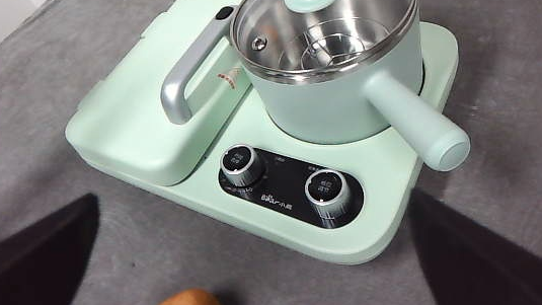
(1) is the gripper right of the lid
Return a boolean.
Solution: False
(2) is the gripper right of the pot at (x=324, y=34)
Return a boolean.
Solution: False
(3) how far is the pot in front of gripper along the direction its pointing
Answer in m. Number only.
Solution: 0.28
